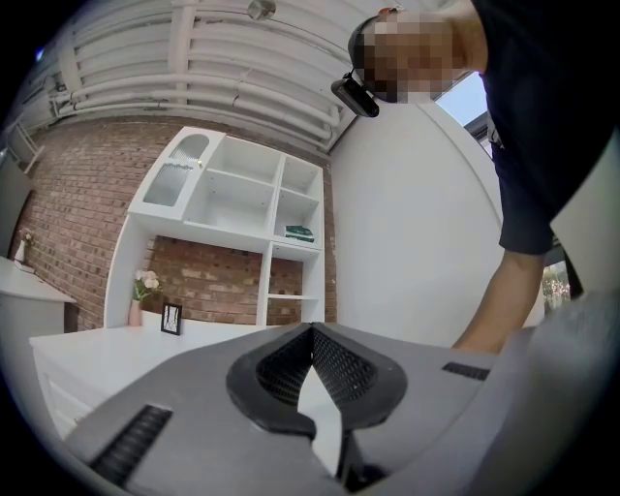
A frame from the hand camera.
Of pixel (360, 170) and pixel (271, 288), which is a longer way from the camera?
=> Pixel (360, 170)
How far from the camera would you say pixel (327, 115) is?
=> Approximately 110.3 cm
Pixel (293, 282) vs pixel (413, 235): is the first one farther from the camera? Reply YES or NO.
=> YES
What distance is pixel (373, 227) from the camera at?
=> Approximately 93.9 cm
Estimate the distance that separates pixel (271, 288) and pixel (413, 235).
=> Approximately 90.1 cm
